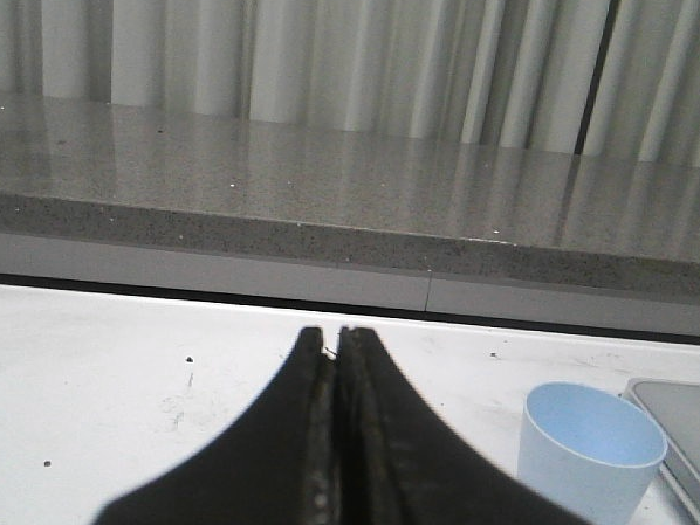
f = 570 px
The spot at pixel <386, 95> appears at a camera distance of 119 cm.
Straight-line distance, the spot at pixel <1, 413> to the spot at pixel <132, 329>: 14 cm.
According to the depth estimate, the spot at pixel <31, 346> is 49 cm from the camera.
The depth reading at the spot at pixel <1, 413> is 41 cm.
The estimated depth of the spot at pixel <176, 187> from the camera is 64 cm.
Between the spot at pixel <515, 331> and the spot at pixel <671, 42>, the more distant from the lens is the spot at pixel <671, 42>.
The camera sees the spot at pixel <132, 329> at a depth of 53 cm.
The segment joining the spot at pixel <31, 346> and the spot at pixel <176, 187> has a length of 23 cm.
